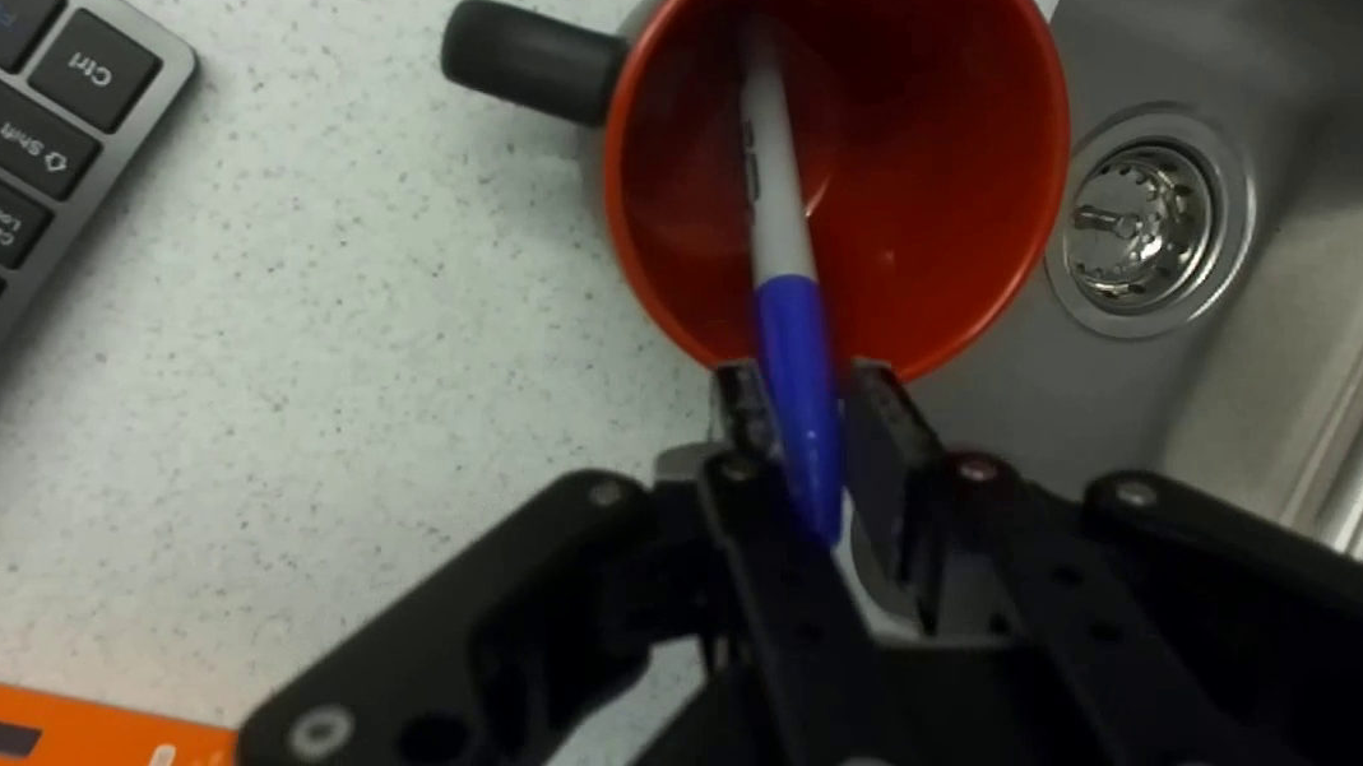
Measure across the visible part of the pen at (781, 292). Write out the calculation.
Physical size ≈ 1.2 cm
Edge pixels: (754, 298), (819, 286)
Size in pixels = √((819 - 754)² + (298 - 286)²) = 66 px
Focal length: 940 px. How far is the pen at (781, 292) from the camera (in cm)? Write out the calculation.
Depth = focal length × physical size / size in pixels = 940 × 1.2 / 66 = 17.1 cm
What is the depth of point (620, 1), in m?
0.24
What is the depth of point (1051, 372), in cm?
47.3
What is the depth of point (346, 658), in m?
0.09
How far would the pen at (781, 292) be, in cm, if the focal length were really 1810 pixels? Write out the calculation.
Depth = focal length × physical size / size in pixels = 1810 × 1.2 / 66 = 32.9 cm
